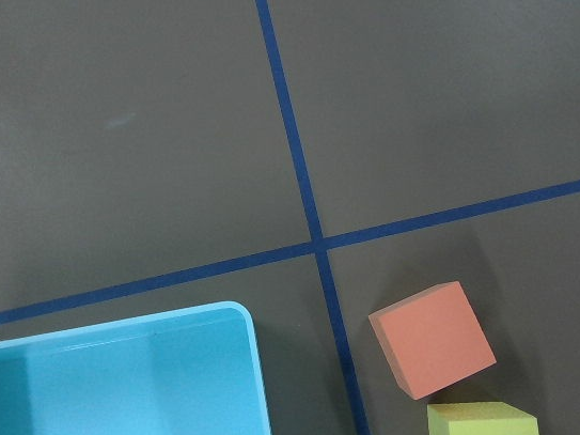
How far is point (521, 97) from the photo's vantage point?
1.411 feet

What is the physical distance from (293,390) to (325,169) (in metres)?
0.184

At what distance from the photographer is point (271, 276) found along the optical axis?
0.410 metres

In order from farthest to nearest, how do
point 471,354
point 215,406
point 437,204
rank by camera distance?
point 437,204 → point 215,406 → point 471,354

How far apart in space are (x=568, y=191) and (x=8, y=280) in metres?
0.476

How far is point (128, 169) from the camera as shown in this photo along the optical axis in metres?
0.428

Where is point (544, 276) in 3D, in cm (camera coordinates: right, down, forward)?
(21.0, 4.8, 40.4)

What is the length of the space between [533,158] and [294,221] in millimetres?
212

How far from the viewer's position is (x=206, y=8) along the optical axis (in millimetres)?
451

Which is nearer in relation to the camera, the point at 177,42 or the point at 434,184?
the point at 434,184

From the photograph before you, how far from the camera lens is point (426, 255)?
1.342ft

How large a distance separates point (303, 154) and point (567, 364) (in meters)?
0.275

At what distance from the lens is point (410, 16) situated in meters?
0.445

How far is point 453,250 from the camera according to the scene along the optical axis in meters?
0.409

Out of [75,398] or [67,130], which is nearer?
[75,398]

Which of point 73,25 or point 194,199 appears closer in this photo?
point 194,199

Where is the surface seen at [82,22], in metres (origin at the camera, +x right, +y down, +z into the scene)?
(-0.186, -0.175, 0.451)

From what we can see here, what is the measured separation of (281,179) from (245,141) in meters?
0.046

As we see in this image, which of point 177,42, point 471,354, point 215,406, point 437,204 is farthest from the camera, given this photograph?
point 177,42

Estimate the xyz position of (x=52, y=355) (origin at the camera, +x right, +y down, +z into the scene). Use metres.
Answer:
(-0.190, 0.111, 0.400)

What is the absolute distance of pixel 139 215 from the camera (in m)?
0.421

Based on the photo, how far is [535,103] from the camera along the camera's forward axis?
1.407 feet

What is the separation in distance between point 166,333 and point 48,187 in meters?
0.162
